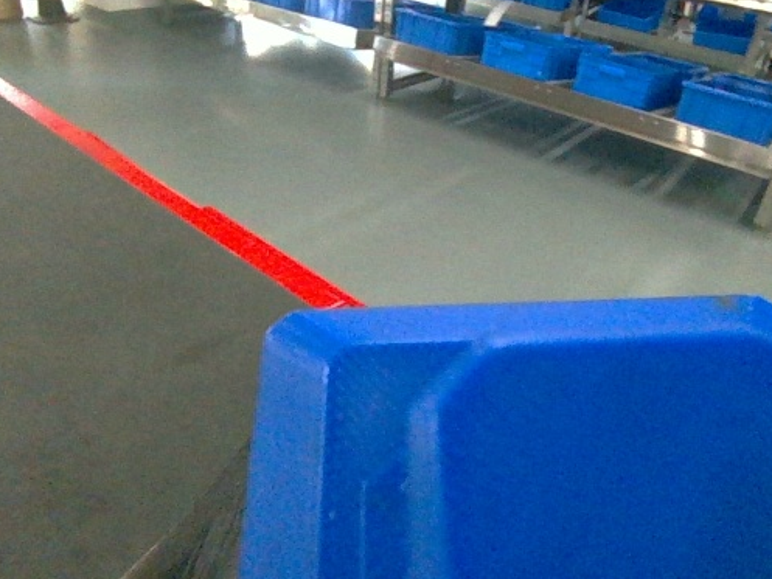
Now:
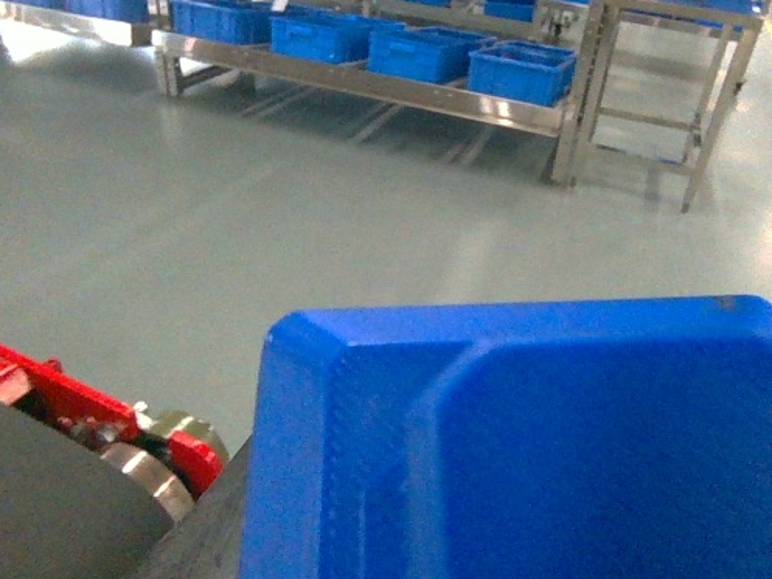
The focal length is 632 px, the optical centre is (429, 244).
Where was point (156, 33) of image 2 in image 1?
[378, 38]
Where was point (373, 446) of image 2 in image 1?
on the gripper
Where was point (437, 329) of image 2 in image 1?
on the gripper
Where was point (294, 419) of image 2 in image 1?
on the gripper
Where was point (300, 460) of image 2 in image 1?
on the gripper
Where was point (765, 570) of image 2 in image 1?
on the gripper
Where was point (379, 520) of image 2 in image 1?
on the gripper
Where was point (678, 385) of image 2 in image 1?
on the gripper
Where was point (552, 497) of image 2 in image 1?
on the gripper
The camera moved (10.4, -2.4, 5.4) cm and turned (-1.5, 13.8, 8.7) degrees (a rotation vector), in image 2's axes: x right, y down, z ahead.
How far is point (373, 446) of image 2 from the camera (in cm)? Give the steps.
Match in image 1: it moves with the camera, so can't triangulate
Estimated depth ≈ 7.2 cm
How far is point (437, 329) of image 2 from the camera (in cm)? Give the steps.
Match in image 1: it moves with the camera, so can't triangulate
Estimated depth ≈ 8.0 cm
